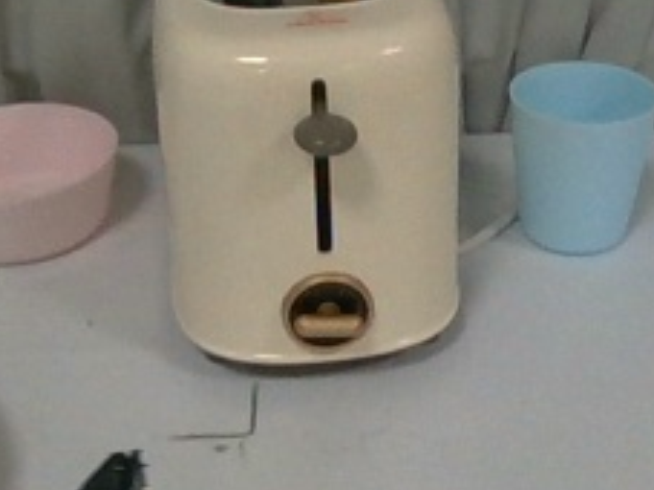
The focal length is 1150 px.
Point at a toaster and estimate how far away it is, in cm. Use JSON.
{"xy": [309, 113], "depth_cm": 45.4}
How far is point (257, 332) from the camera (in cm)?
50.3
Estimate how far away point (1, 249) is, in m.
0.61
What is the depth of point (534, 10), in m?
0.68
